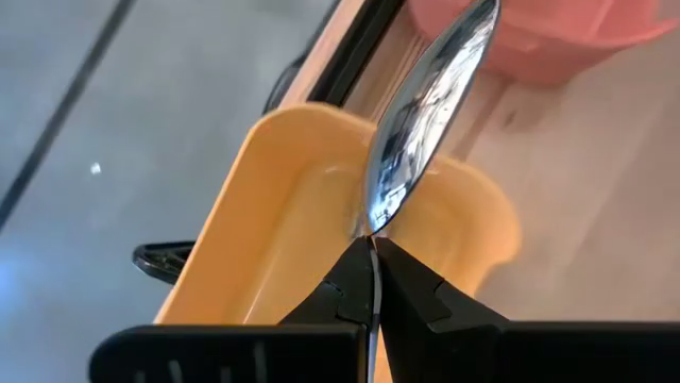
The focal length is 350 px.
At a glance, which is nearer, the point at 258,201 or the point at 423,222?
the point at 258,201

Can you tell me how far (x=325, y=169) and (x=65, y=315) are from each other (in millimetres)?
1531

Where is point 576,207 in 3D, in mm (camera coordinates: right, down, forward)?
(148, 8, 215)

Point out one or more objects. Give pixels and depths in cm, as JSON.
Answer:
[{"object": "tenth spoon", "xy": [426, 117], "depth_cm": 9.7}]

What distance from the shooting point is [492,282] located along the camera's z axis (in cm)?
22.0

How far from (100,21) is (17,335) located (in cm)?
127.6

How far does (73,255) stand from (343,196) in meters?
1.486

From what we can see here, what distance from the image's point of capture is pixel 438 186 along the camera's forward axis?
0.205 m

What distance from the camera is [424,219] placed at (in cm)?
23.1

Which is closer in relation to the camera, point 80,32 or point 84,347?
point 84,347

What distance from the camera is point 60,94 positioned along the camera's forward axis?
4.586 ft

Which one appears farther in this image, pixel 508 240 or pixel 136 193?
pixel 136 193

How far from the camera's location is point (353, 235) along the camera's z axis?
0.239m

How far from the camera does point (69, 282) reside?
128.8 centimetres

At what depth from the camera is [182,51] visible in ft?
4.247

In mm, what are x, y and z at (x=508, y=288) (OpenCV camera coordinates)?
(106, 60, 218)

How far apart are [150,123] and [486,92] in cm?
135.0

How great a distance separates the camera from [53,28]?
143.9 cm
